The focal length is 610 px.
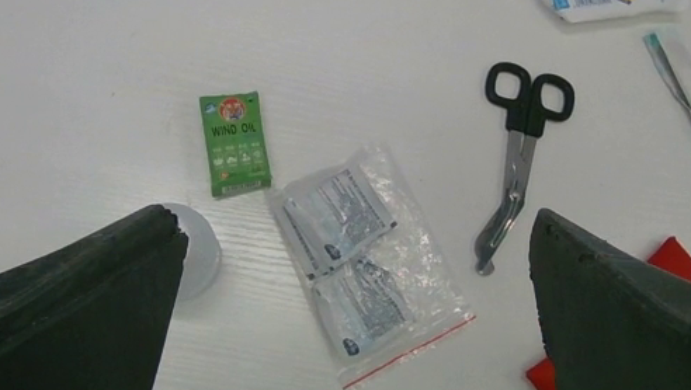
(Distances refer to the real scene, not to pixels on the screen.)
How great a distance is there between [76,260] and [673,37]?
448 millimetres

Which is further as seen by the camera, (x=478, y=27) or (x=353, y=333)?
(x=478, y=27)

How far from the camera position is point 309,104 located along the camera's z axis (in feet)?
1.26

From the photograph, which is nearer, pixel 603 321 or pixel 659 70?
pixel 603 321

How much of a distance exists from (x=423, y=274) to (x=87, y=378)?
0.915 feet

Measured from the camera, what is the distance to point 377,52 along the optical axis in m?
0.40

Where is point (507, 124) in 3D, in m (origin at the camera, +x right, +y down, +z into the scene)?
(0.107, -0.047, 0.395)

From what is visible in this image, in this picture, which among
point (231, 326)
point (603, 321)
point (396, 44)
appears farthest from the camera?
point (396, 44)

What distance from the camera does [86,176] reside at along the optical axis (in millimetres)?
358

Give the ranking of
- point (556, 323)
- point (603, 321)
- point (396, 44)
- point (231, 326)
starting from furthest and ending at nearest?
point (396, 44) → point (231, 326) → point (556, 323) → point (603, 321)

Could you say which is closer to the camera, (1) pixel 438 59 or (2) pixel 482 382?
(2) pixel 482 382

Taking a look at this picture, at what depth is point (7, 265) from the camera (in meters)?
0.34

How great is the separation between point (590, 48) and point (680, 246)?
147 mm

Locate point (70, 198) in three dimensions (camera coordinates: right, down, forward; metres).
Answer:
(-0.156, 0.002, 0.354)

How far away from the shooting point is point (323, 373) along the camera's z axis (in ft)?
1.16

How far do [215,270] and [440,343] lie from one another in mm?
137

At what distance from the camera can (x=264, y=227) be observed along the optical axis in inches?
14.35

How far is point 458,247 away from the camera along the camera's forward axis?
378mm

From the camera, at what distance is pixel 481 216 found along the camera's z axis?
38.3cm

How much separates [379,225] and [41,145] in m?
0.20

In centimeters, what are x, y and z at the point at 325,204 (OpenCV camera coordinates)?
(-1.1, 0.5, 36.1)

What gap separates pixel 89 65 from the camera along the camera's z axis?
0.37 metres

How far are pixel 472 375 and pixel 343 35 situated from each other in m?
0.23
